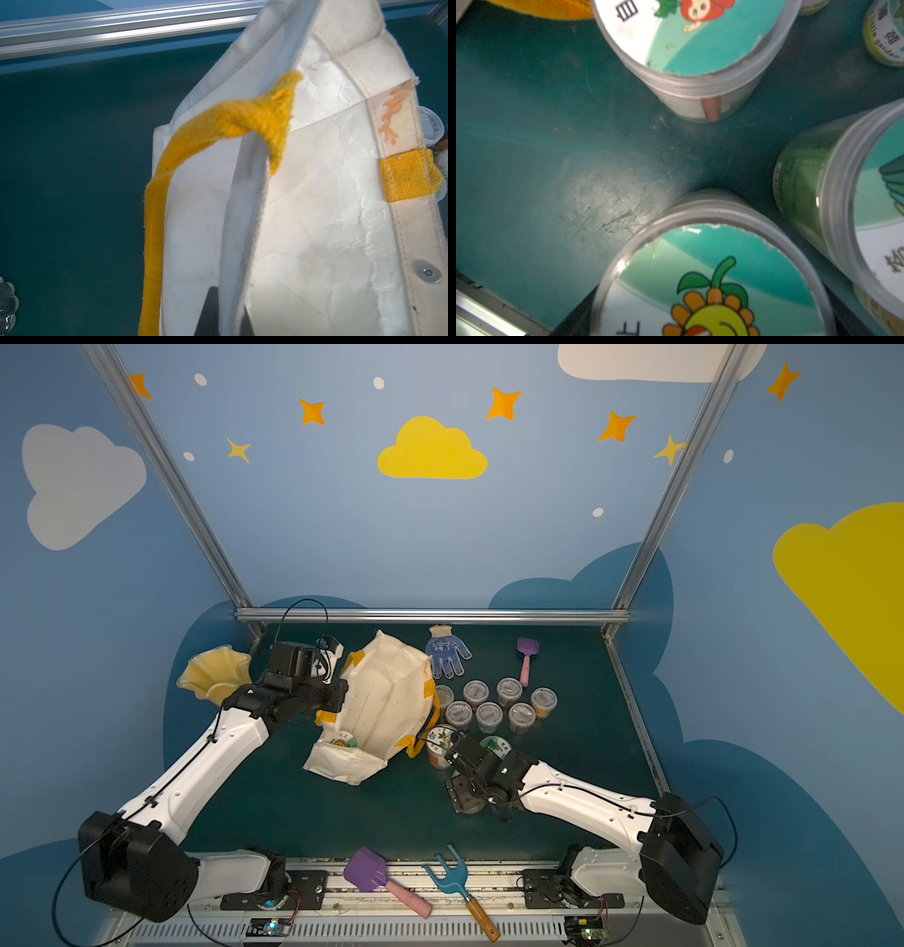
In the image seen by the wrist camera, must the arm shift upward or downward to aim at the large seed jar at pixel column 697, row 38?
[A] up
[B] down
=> A
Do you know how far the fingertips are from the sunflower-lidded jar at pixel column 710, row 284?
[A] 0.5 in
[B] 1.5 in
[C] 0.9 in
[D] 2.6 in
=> B
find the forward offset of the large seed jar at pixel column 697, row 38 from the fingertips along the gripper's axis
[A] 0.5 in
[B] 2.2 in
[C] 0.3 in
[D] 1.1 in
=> D
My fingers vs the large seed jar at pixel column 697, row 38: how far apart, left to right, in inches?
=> 0.2 in to the left
